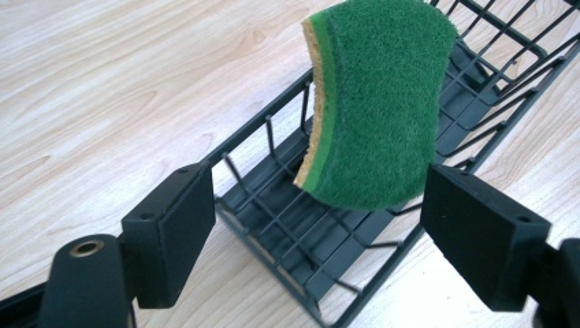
What depth does the camera see the spot at [326, 243] at?
1. 20.1 cm 2. 42.7 cm

1

What depth does the camera see the yellow backing located at [319, 115] at?
1. 13.8 cm 2. 7.6 cm 3. 4.2 cm

1

What depth does the camera see the spot at [231, 119] at?
1. 25.1 cm 2. 54.9 cm 3. 262.9 cm 4. 120.1 cm

1

What depth does the camera see the spot at [305, 235] at?
1. 9.1 cm 2. 19.9 cm

2

What depth does the camera see the spot at [401, 51] at?
1. 22.7 cm 2. 13.3 cm

2

